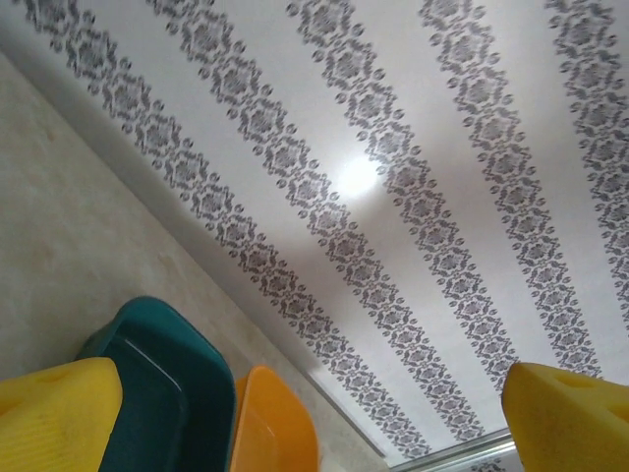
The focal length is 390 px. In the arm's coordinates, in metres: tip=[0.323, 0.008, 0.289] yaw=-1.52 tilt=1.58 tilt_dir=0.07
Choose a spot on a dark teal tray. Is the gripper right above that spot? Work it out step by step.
Dark teal tray: pixel (173, 427)
Where the gripper would land: left of the picture
Error right in the picture ≈ 0.163 m
Error up in the picture ≈ 0.210 m
Picture right, in the arm's axes = (cos(yaw), sin(yaw)) = (cos(-1.52), sin(-1.52)) = (0.051, -0.999)
Picture up, in the arm's axes = (-sin(yaw), cos(yaw)) = (0.999, 0.051)
Move = error right × picture right + error up × picture up = 0.163 × (0.051, -0.999) + 0.210 × (0.999, 0.051) = (0.218, -0.152) m
Target = tip + move = (0.323, 0.008) + (0.218, -0.152) = (0.541, -0.144) m
Length of the move = √(0.218² + (-0.152)²) = 0.266 m
Lined up (within 0.02 m)? 0.266 ≥ 0.02, so no
